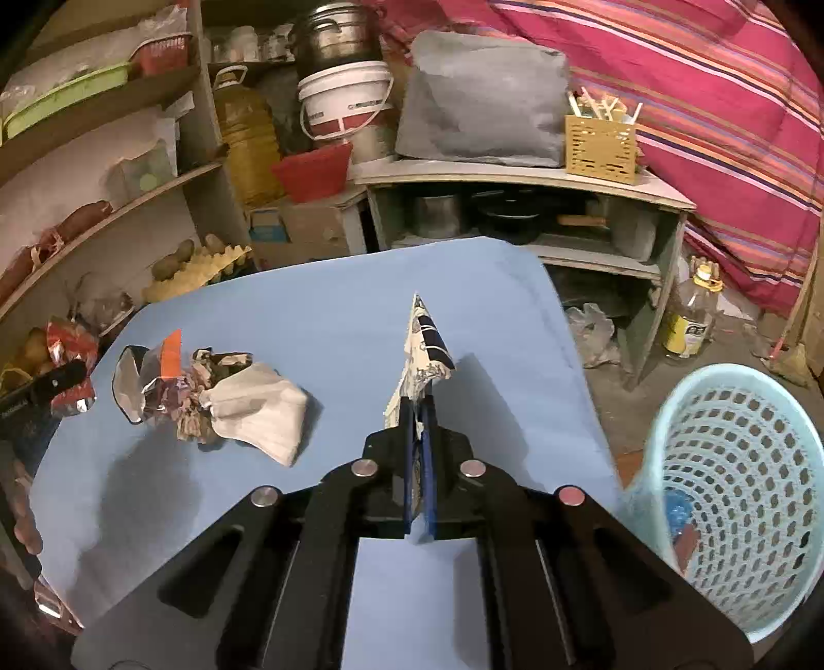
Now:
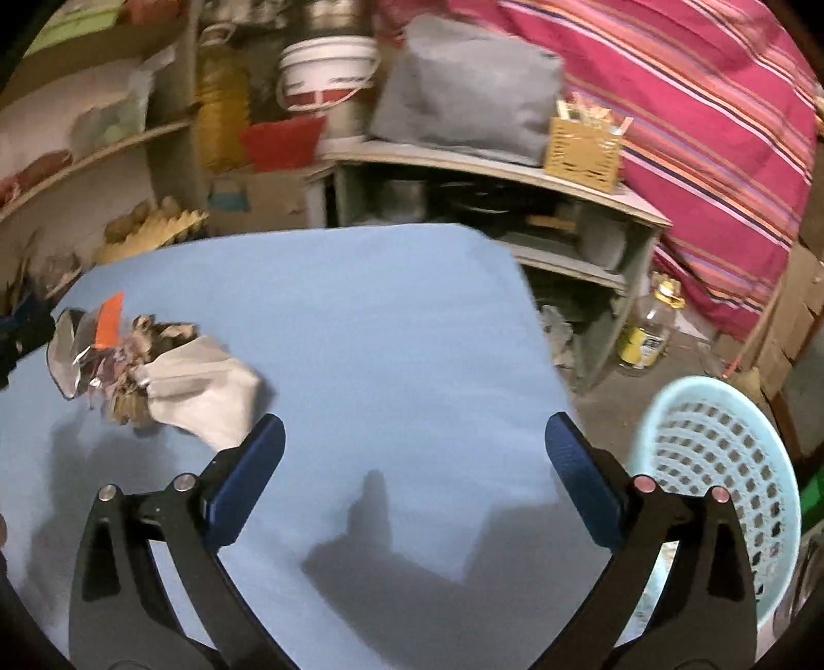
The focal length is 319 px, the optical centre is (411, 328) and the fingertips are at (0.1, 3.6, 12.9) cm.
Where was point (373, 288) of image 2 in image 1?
[406, 308]
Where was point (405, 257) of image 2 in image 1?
[436, 276]
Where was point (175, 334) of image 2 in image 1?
[231, 363]
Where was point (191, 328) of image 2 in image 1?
[245, 356]
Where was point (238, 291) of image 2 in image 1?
[285, 320]
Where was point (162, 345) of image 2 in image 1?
[221, 373]
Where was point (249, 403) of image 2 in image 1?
[299, 417]
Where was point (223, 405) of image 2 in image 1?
[277, 420]
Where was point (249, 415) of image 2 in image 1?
[300, 427]
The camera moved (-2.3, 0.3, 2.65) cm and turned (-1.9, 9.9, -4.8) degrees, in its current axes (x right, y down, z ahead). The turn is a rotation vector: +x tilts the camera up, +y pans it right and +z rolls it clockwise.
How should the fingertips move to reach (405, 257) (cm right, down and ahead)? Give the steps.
Match in image 1: (436, 276)
Lens distortion: small
Corrected for the turn = (436, 276) rotated by (1.9, -9.9, 4.8) degrees = (386, 265)
Parallax in x = 386 - 405 = -19 px
Pixels from centre = 386 - 411 = -25 px
Depth = (focal length * move right - pixels from centre * move ahead) / parallax = (319 * (-2.3) - (-25) * 2.65) / (-19) = (-733.7 - (-66.25)) / (-19) = -667.45 / (-19) = 35.1 cm
Right of the camera ~ -0.7 cm
Down from the camera ~ -8.0 cm
From the fingertips = (right, down, depth) - fingertips = (-0.7, -8.0, 35.1) - (0.1, 3.6, 12.9) = (-0.8, -11.6, 22.2) cm
Between the fingers? no
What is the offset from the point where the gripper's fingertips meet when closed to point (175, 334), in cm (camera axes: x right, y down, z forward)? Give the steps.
Match in image 1: (231, 363)
Lens distortion: too large to triangulate
Depth ~ 20.3 cm
Right of the camera ~ -18.8 cm
Down from the camera ~ 0.5 cm
From the fingertips = (right, down, depth) - fingertips = (-18.8, 0.5, 20.3) - (0.1, 3.6, 12.9) = (-18.9, -3.1, 7.4) cm
Between the fingers? no
